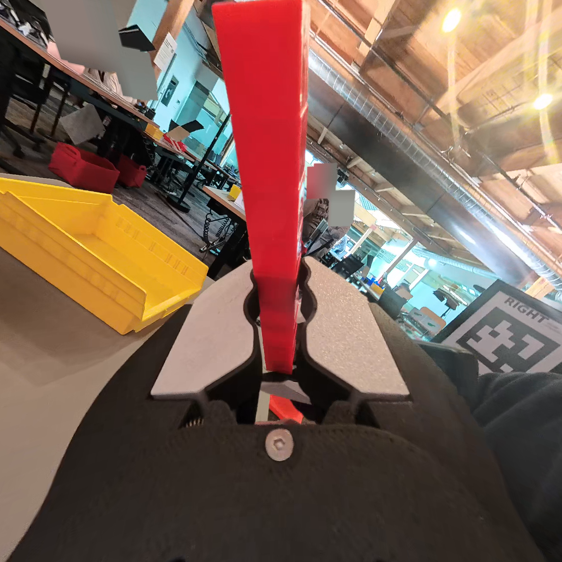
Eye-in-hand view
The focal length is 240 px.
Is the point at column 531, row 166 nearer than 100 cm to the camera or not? no
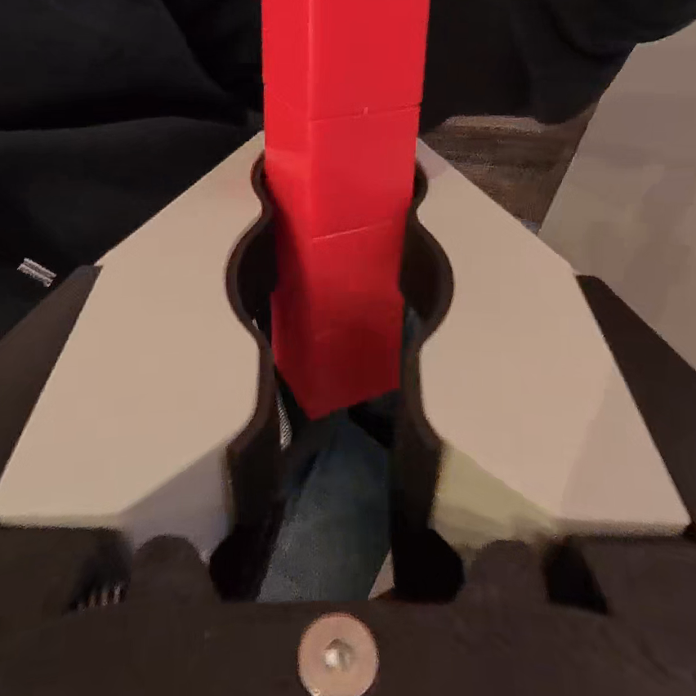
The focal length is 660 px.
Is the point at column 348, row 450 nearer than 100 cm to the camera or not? yes
